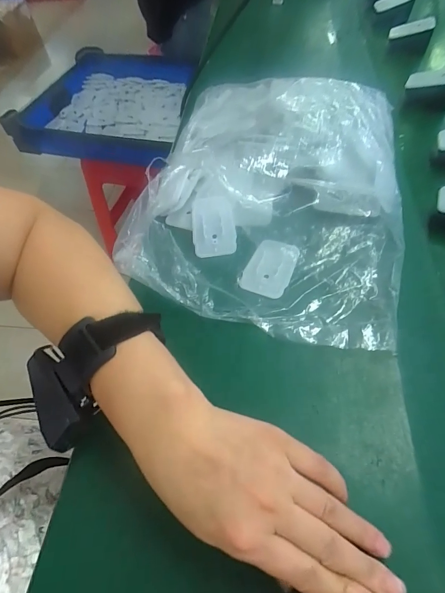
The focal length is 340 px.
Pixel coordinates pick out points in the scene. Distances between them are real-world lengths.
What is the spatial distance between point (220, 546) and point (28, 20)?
2.627m

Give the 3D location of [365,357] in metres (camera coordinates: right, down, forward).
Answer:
(0.115, 0.049, 0.277)

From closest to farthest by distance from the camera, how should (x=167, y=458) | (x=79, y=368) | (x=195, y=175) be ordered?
(x=167, y=458), (x=79, y=368), (x=195, y=175)

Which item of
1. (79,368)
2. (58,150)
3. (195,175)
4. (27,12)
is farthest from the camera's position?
(27,12)

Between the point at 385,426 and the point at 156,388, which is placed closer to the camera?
the point at 156,388

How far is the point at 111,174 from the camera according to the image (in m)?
0.894

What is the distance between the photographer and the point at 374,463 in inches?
9.41

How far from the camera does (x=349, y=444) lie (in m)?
0.249

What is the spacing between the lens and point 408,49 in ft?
1.862

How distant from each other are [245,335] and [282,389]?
56 mm

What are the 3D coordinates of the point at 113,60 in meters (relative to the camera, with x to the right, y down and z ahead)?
(-0.341, -0.741, 1.080)

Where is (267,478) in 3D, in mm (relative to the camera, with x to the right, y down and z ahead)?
(24, 97, 184)

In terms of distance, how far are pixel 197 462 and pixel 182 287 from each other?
0.167m

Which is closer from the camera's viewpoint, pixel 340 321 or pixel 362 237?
pixel 340 321

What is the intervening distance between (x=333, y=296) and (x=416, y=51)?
1.718 feet

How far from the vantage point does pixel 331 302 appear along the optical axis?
0.312m

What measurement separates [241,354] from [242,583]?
15.6cm

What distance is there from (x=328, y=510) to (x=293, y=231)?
0.837 feet

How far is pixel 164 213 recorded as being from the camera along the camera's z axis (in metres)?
0.389

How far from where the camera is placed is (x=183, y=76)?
98.1 cm

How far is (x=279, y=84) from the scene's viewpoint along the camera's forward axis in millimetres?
400

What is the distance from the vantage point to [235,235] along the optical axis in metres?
0.364

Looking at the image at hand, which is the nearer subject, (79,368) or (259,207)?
(79,368)
